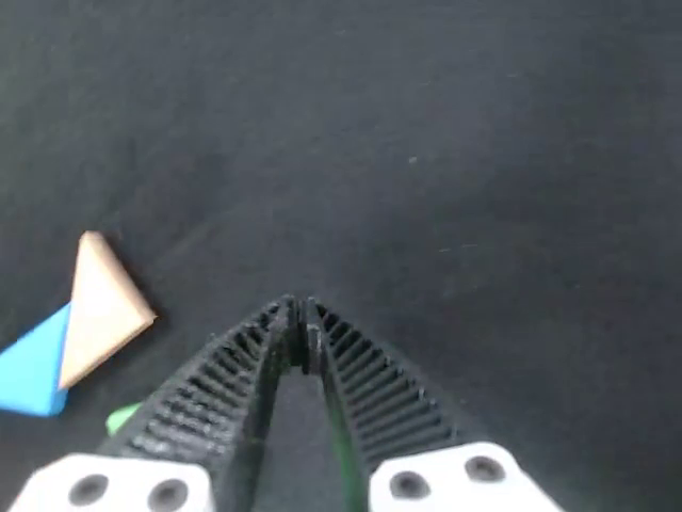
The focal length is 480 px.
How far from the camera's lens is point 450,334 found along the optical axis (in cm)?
14.9

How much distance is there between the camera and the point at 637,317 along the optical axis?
0.474ft

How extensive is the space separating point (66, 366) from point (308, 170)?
9.7 cm

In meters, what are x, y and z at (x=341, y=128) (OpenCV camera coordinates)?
(0.002, -0.038, 0.155)

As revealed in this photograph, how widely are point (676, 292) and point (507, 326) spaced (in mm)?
50

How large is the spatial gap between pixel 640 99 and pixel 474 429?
12.0cm

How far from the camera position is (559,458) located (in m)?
0.14

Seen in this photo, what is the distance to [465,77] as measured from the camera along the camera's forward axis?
15.3 cm

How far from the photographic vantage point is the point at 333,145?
15.5 centimetres

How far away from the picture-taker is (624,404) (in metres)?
0.14

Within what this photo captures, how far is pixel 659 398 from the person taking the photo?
0.14 meters

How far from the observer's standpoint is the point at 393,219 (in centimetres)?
15.2

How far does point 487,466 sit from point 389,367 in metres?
0.03

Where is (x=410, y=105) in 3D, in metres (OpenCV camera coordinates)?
(0.024, -0.045, 0.154)

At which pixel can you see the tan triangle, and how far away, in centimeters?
(106, 303), 15.0 centimeters
